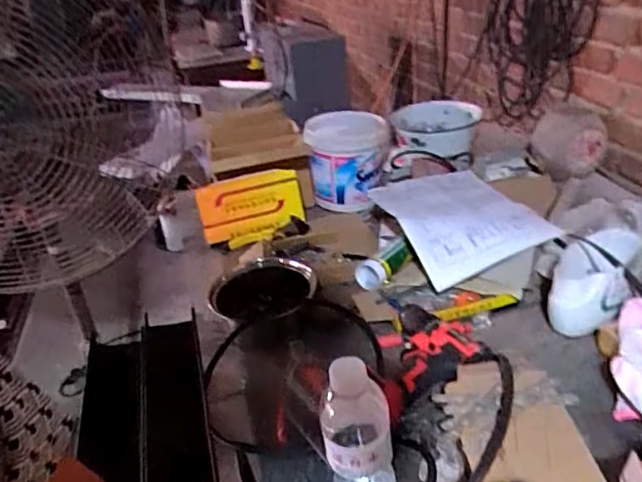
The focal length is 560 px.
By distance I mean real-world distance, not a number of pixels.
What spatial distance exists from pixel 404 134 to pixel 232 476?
0.906 meters

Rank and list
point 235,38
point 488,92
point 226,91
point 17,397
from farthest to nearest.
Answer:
1. point 235,38
2. point 226,91
3. point 488,92
4. point 17,397

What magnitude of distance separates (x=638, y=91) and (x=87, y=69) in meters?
1.956

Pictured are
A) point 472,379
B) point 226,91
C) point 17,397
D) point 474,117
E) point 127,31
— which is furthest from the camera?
point 127,31

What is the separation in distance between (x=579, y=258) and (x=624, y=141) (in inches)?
17.71

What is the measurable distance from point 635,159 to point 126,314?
1662 millimetres

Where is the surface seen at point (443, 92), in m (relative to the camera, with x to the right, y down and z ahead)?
(0.351, -0.423, 1.590)

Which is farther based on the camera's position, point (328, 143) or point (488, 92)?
point (488, 92)

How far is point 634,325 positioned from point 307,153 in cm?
64.6

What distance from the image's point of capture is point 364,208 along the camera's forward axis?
1.115 m

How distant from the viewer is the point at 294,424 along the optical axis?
657 millimetres

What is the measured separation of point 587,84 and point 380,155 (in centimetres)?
46.7

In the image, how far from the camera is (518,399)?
58.2 cm

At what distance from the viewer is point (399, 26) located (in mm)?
1794

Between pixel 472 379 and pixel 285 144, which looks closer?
pixel 472 379

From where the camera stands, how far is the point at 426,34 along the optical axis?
1690 millimetres

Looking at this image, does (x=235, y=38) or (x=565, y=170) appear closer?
(x=565, y=170)

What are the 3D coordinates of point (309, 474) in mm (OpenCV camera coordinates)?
(-13, 263, 634)

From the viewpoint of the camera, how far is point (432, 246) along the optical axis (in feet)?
2.656

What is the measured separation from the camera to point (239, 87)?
1.813m

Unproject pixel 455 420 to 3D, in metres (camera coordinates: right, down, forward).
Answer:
(0.139, 0.185, 0.570)

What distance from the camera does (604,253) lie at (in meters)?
0.789

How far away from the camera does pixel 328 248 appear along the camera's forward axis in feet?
3.365
